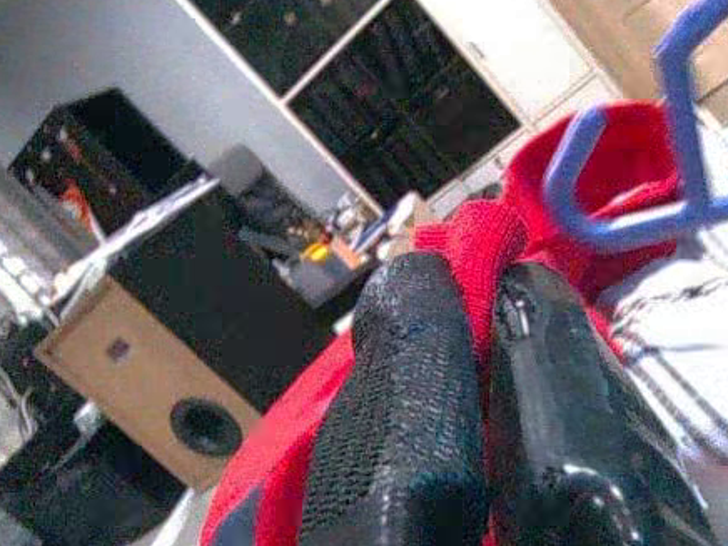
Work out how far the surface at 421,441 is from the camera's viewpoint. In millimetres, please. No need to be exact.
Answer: The camera is 60 mm from the surface at 421,441.
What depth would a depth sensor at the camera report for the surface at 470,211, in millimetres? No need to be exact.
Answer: It's 97 mm away.
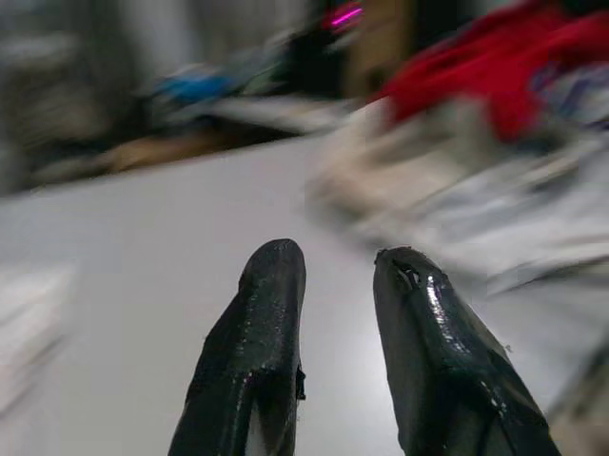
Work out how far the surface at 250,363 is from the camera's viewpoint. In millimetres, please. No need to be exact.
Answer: The camera is 59 mm from the surface at 250,363.
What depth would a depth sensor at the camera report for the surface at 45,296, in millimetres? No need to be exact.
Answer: It's 295 mm away.
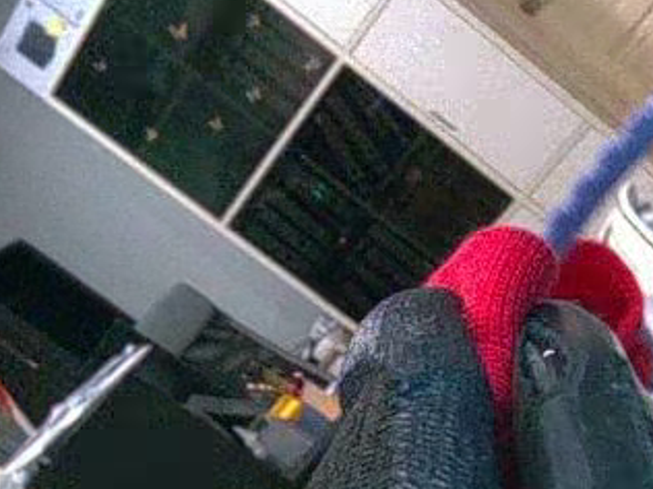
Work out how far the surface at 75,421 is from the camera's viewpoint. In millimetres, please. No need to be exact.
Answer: The camera is 1053 mm from the surface at 75,421.
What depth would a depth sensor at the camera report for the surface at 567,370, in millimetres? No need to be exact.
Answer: It's 72 mm away.
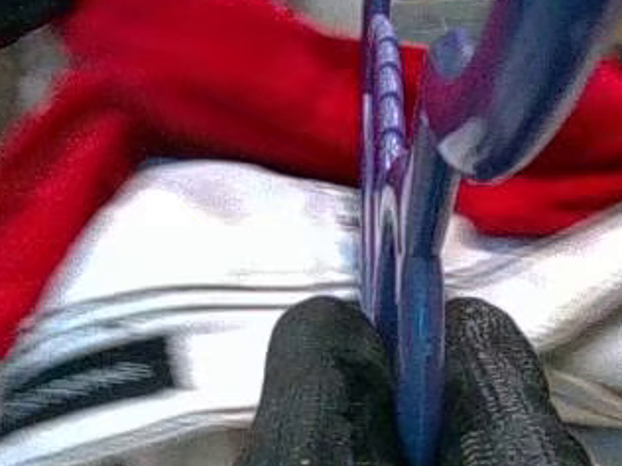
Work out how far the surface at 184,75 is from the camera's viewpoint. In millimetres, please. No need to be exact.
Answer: The camera is 243 mm from the surface at 184,75.
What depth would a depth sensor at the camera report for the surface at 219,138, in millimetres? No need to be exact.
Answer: It's 249 mm away.
